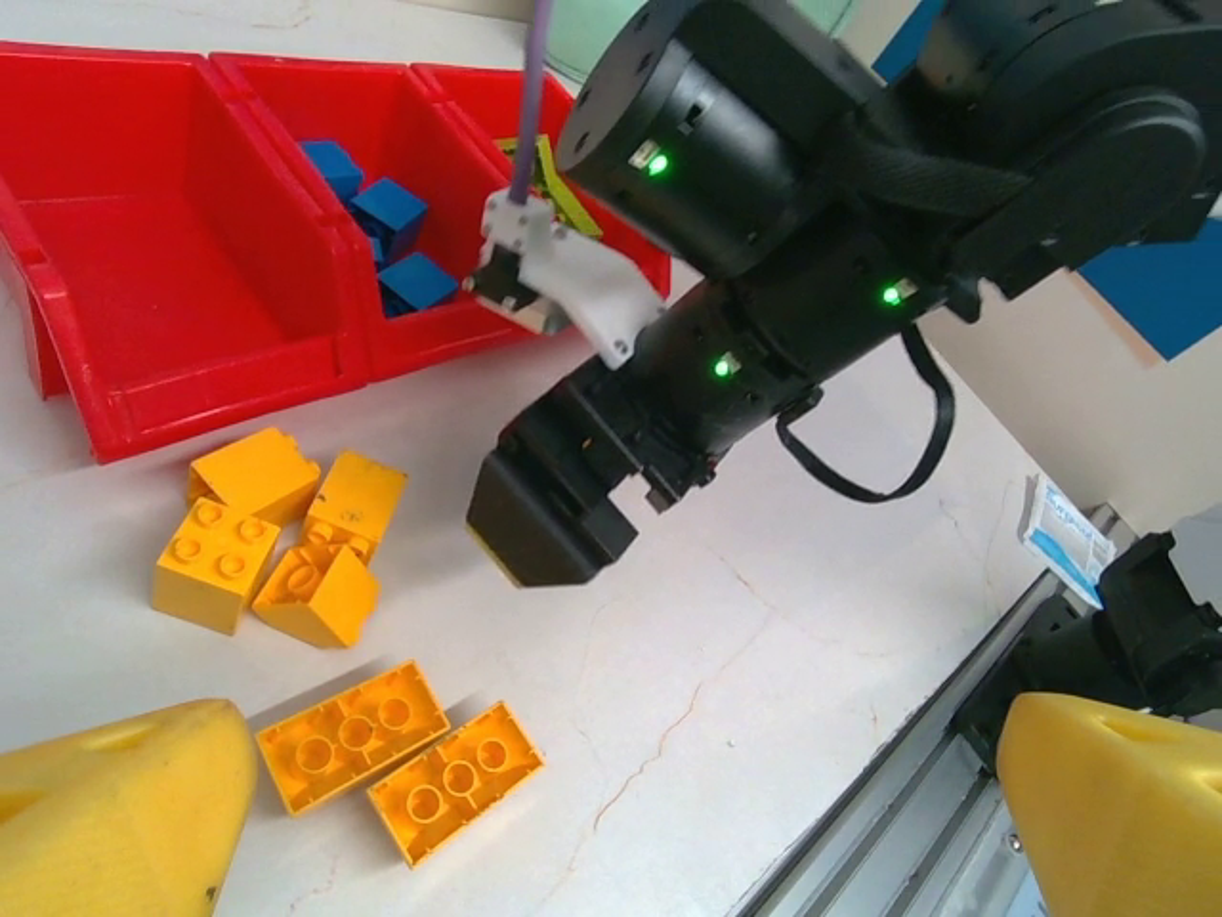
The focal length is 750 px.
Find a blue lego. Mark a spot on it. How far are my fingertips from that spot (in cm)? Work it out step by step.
Where the fingertips would meet: at (624, 737), depth: about 9.4 cm
Blue lego: at (337, 163), depth: about 43.8 cm
Forward = object depth - fingertip depth = 43.8 - 9.4 = 34.4 cm
Right of the fingertips: about -16.3 cm
Down from the fingertips: about -20.8 cm
Straight-line distance = sqrt(forward^2 + right^2 + down^2) = sqrt(34.4^2 + (-16.3)^2 + (-20.8)^2) = 43.4 cm
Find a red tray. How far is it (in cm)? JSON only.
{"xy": [188, 310], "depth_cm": 37.0}
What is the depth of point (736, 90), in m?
0.187
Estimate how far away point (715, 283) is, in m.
0.249
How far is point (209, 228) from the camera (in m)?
0.394
